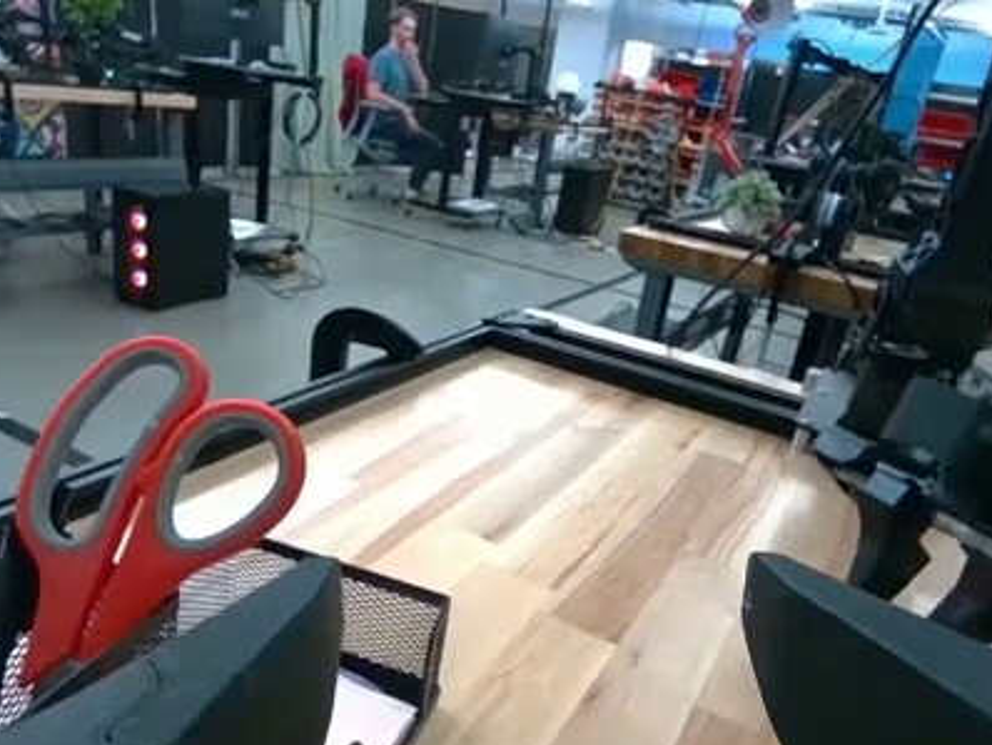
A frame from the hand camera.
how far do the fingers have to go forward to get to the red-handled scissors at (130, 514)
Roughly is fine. 11 cm
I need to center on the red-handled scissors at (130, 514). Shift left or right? Left
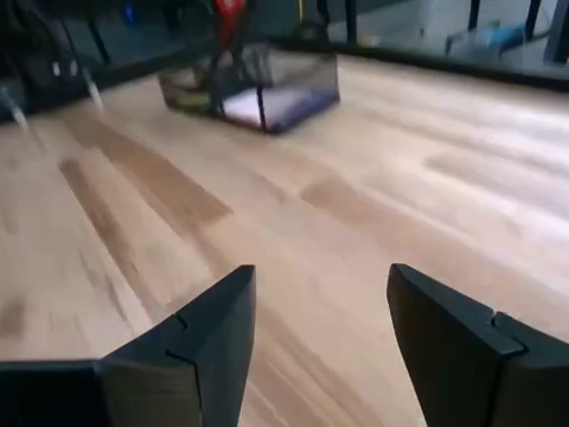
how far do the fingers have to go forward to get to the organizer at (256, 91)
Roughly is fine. 34 cm
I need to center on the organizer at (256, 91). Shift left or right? Left
